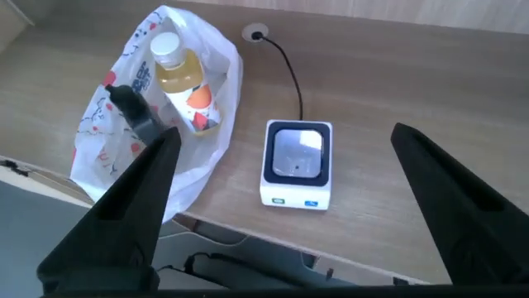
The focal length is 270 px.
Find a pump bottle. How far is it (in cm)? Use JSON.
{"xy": [136, 112], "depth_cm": 37.7}
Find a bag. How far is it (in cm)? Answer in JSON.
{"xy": [99, 157], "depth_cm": 36.9}
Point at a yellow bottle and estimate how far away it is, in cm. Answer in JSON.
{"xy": [186, 83], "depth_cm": 35.8}
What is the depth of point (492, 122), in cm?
43.4
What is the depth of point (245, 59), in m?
0.562
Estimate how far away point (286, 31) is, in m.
0.605
